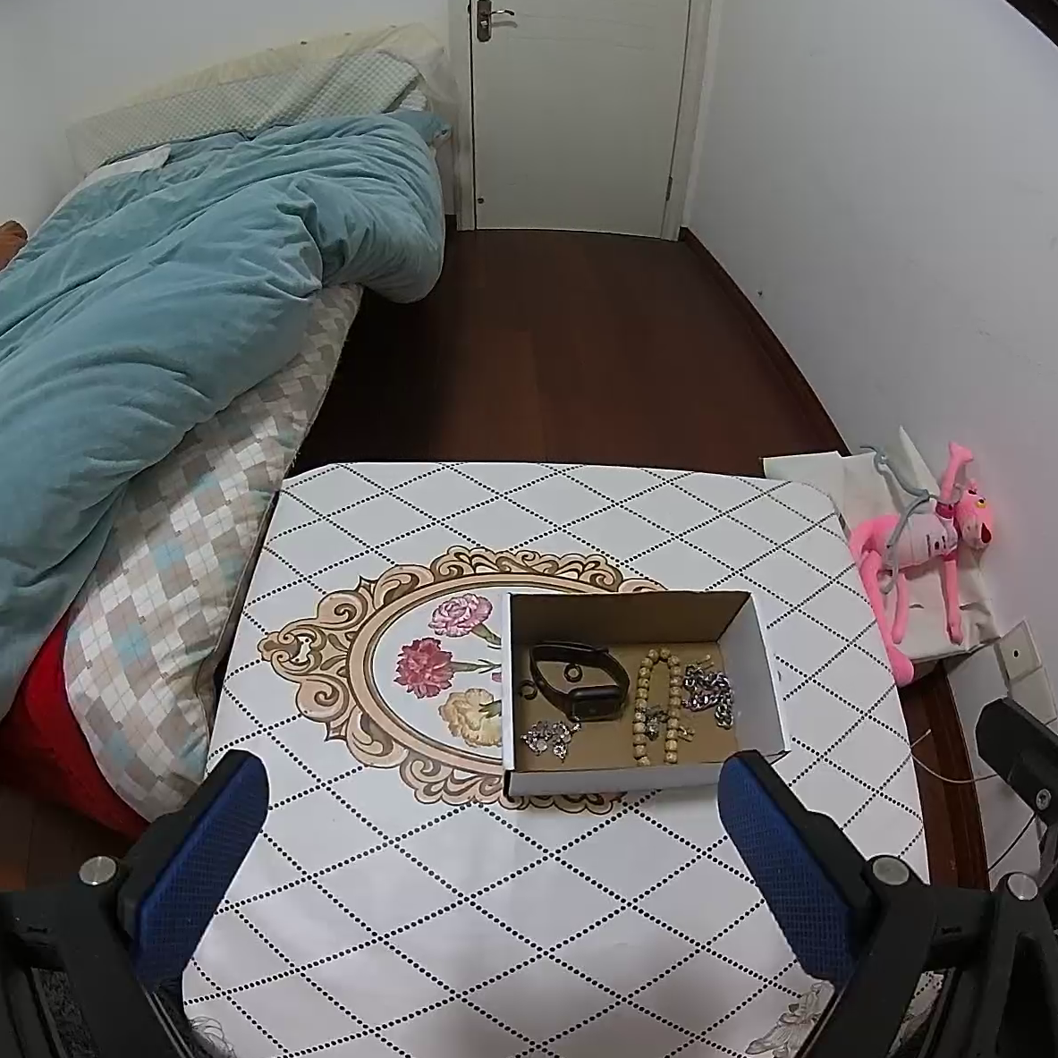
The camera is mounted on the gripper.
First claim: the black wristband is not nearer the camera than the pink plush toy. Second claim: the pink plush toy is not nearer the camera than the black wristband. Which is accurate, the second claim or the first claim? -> the second claim
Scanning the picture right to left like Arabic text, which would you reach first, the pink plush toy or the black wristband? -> the pink plush toy
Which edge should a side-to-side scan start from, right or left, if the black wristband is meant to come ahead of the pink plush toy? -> left
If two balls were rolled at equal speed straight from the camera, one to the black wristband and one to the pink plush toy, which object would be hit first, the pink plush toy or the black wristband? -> the black wristband
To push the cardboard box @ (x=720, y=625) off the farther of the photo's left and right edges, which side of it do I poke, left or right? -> right
